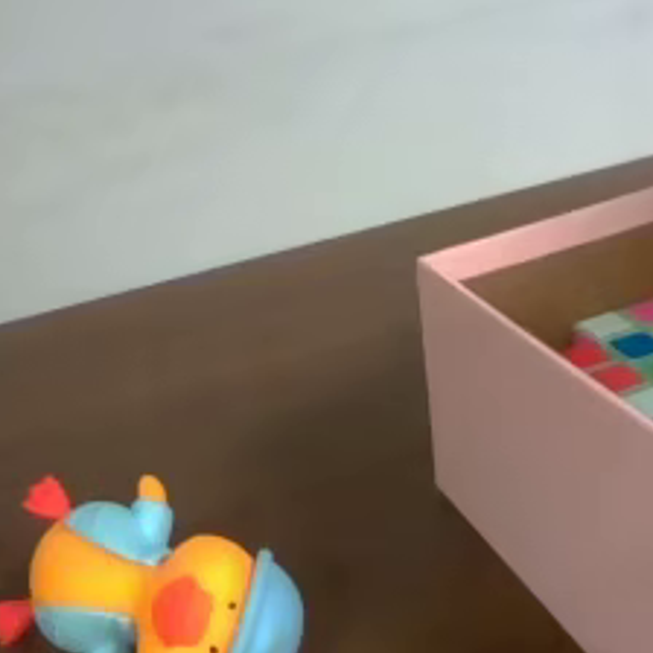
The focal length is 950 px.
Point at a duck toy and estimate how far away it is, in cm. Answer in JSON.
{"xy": [188, 607], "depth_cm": 29.1}
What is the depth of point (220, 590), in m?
0.29
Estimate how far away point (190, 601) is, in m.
0.29
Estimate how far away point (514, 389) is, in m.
0.30
